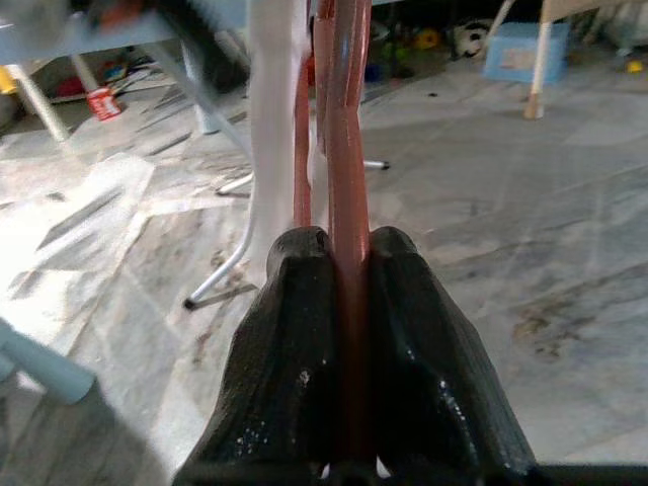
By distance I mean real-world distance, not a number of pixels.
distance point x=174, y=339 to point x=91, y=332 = 24.7 centimeters
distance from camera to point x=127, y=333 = 104.6 centimeters
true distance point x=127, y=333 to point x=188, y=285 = 19.3 centimeters
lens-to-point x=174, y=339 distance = 100.5 centimeters
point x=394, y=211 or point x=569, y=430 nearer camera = Point x=569, y=430
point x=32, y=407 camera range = 94.9 centimeters
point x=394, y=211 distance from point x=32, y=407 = 102.6 centimeters
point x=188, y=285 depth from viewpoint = 112.5 centimeters
